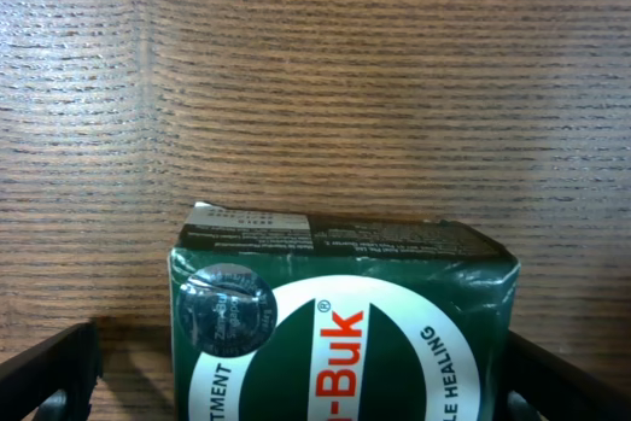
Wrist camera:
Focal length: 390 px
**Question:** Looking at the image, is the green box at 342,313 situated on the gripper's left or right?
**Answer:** right

